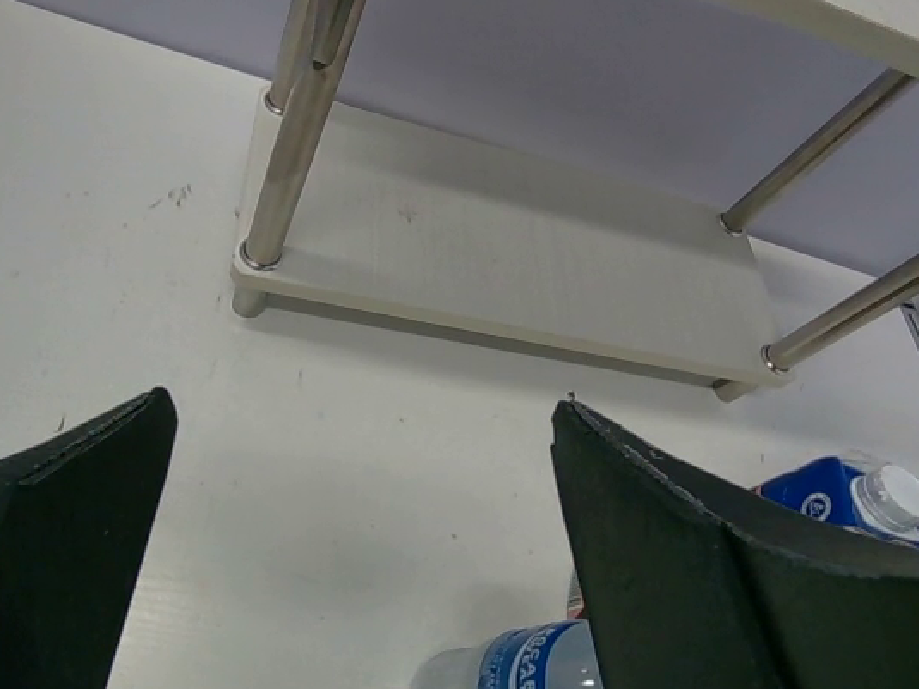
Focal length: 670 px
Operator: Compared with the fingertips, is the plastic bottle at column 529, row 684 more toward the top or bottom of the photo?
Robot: bottom
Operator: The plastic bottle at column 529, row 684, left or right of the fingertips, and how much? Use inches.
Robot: 2.8 inches to the right
